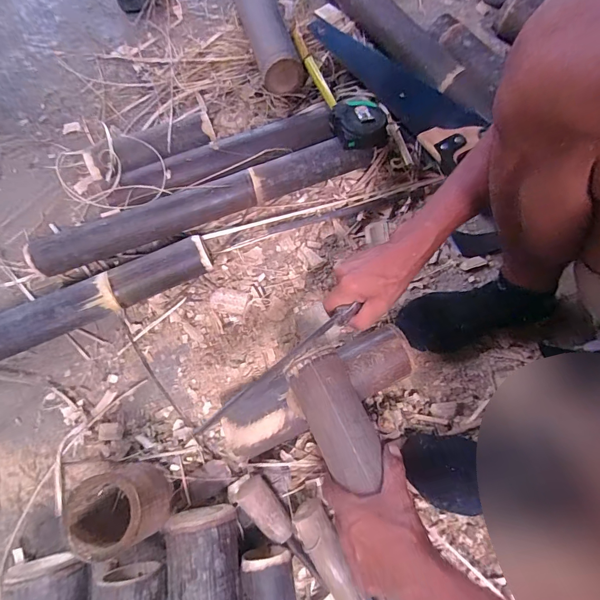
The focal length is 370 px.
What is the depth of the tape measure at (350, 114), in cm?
63.7
